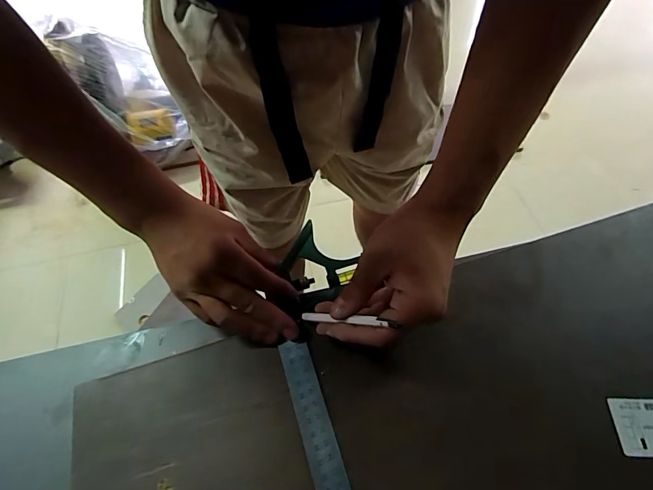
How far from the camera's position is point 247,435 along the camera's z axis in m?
0.307

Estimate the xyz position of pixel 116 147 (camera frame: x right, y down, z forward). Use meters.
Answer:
(-0.185, -0.086, 0.346)

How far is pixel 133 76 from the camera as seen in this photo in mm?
1609

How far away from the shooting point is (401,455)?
31.1 centimetres

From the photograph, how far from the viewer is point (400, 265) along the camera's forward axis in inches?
11.65

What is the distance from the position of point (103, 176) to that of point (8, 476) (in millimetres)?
252

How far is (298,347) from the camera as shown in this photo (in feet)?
1.115

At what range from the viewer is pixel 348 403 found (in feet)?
1.074

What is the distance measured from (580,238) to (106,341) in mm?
473

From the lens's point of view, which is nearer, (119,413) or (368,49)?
(119,413)

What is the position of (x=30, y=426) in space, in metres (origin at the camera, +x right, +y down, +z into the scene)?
(-0.252, 0.155, 0.334)

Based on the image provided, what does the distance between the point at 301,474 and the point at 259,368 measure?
8.7 centimetres

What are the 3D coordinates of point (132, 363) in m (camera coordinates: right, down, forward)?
(-0.181, 0.111, 0.365)

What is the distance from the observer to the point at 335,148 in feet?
1.778

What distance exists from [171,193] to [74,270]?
1.244 meters

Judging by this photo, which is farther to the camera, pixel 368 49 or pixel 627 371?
pixel 368 49

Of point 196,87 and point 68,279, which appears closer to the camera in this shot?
point 196,87

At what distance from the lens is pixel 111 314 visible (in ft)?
4.381

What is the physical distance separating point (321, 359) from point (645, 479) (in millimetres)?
251

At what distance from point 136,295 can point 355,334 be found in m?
1.150

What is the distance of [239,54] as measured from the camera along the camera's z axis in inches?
16.03

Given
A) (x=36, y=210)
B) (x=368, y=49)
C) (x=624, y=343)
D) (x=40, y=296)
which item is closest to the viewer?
(x=624, y=343)

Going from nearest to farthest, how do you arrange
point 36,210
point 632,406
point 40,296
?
point 632,406 → point 40,296 → point 36,210
